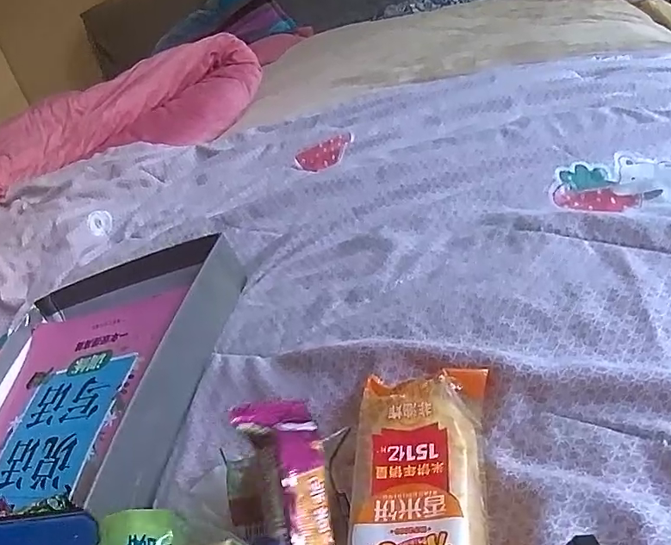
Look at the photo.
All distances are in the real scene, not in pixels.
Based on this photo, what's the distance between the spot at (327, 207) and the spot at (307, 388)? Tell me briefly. 19 centimeters
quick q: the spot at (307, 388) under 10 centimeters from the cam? no
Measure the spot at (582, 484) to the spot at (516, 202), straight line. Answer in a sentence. I'd say 19 centimeters.
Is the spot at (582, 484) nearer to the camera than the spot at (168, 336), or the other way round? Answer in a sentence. The closer one is the spot at (582, 484).
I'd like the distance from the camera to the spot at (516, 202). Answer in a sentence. Its depth is about 30 centimeters.
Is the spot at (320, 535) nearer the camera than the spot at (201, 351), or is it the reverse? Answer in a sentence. The spot at (320, 535) is the nearer one.
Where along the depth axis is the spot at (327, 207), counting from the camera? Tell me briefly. 40 centimeters or so.
